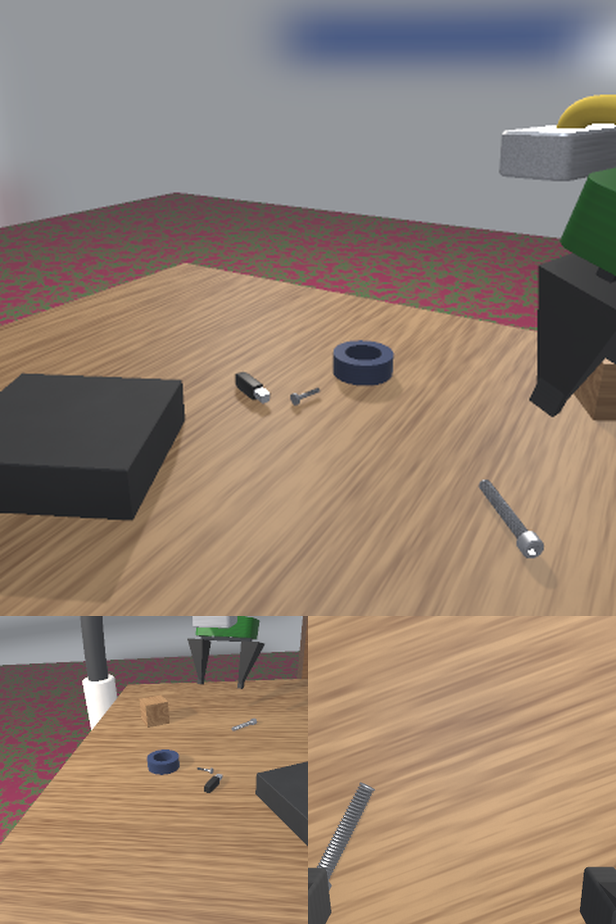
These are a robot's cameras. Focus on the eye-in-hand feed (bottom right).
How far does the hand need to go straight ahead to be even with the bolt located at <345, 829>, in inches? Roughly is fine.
3 in.
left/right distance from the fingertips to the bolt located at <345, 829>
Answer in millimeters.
Left 50 mm.
